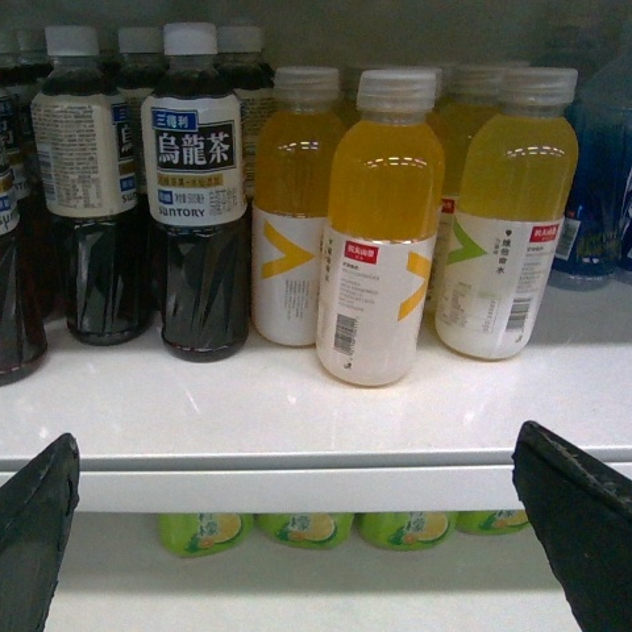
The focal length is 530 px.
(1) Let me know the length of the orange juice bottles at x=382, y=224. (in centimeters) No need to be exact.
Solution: 18
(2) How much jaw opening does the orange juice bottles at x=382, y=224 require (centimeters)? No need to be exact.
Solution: 6
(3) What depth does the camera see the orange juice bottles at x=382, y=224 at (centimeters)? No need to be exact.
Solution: 29
